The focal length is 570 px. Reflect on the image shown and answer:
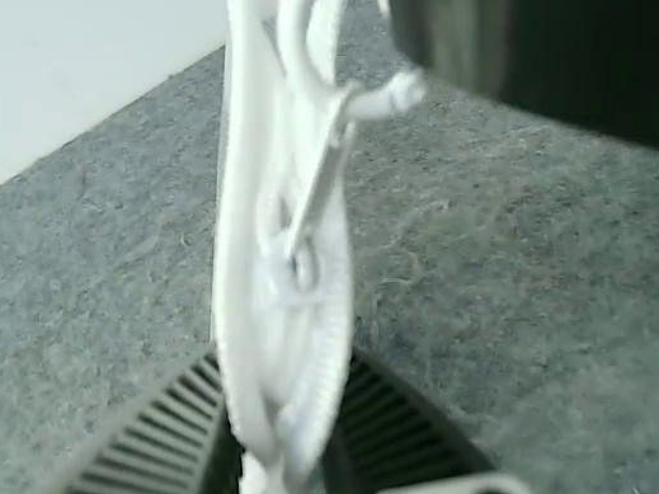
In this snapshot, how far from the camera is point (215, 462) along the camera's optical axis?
8.9cm

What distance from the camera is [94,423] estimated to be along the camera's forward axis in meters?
0.308

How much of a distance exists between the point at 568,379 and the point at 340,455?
198 millimetres

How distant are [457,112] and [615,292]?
148 mm

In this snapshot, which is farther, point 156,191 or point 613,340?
point 156,191

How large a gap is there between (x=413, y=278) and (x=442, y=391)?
0.063 meters

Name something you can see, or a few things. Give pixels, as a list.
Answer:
- pouch (277,248)

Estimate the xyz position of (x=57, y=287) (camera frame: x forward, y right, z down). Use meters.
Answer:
(0.366, -0.173, 0.026)

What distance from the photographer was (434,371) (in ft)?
0.897

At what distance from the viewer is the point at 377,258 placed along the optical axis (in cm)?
31.7

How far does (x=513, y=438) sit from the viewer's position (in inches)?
9.78

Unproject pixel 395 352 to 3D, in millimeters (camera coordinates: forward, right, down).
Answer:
(284, 32, 52)

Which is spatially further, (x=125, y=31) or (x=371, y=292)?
(x=125, y=31)

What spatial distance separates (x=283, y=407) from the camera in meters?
0.095

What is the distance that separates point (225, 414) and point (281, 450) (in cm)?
1.1

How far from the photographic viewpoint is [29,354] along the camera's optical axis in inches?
13.50

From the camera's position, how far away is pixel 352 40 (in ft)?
1.415

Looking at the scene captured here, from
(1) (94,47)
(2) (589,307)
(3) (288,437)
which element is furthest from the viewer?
(1) (94,47)
